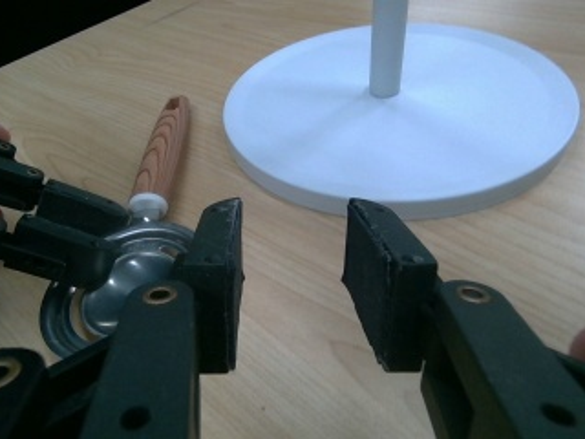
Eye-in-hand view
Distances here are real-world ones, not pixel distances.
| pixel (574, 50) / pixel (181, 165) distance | 11 inches |
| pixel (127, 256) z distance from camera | 6 inches |
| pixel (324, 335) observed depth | 6 inches |
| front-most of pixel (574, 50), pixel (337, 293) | pixel (337, 293) |
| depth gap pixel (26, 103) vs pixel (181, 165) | 3 inches |
